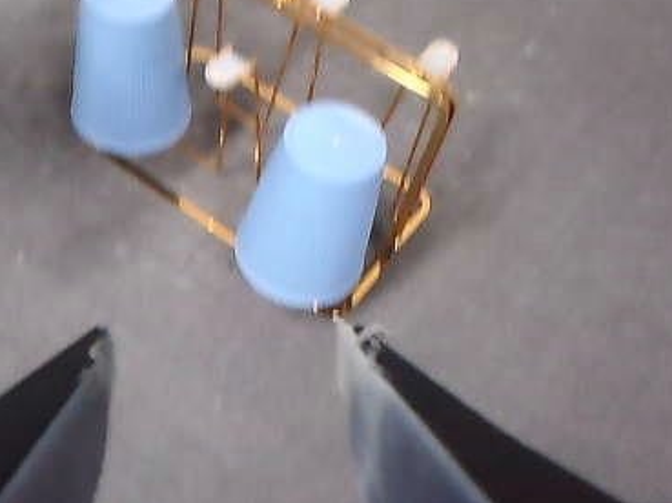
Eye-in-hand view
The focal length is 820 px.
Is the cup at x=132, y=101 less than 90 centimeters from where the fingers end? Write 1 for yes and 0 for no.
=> 1
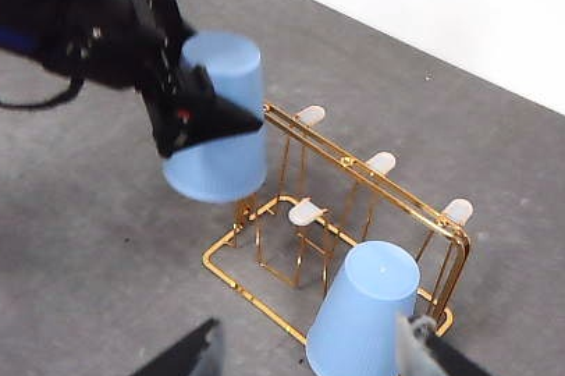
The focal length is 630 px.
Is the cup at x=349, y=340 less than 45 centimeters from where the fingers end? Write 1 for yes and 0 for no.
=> 1
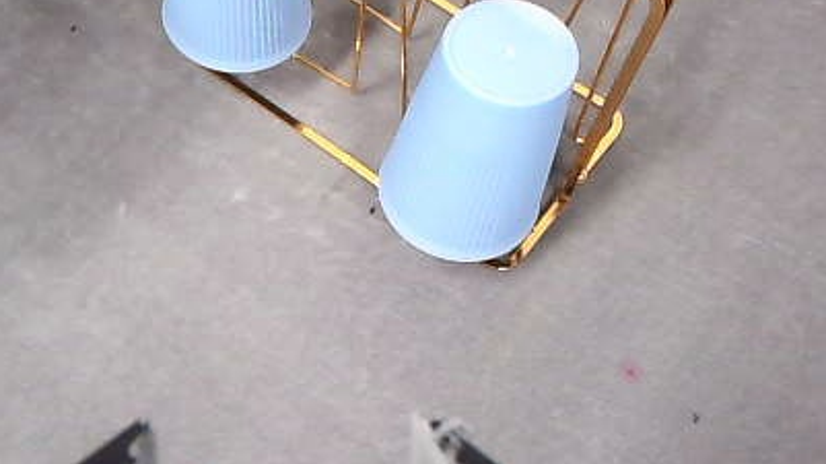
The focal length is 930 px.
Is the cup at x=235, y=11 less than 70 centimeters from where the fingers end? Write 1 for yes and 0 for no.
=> 1
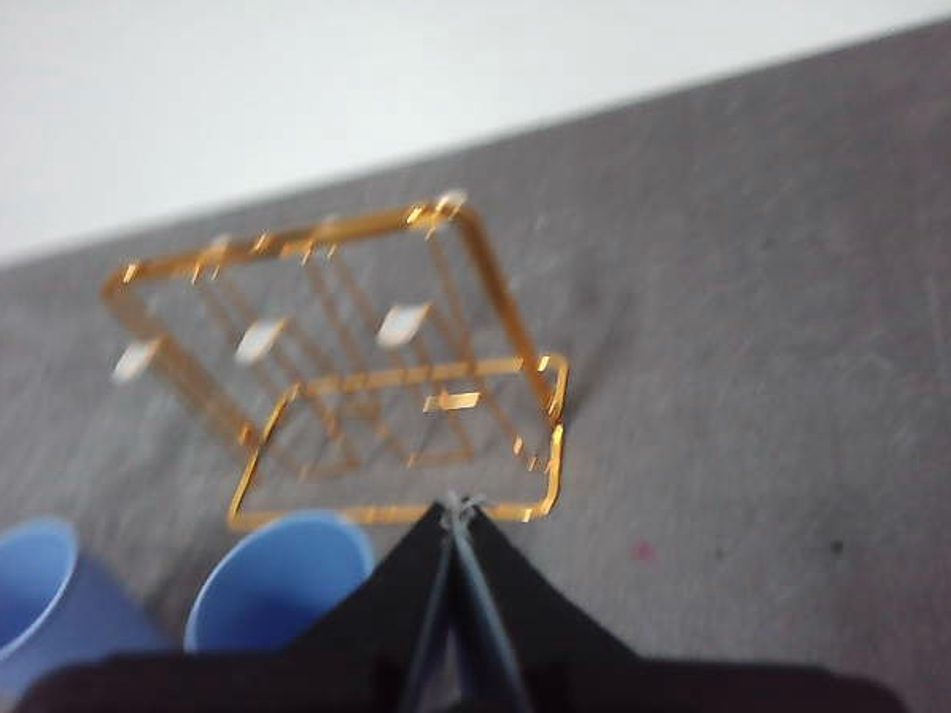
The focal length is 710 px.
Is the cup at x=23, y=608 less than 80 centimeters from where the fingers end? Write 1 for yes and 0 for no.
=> 1
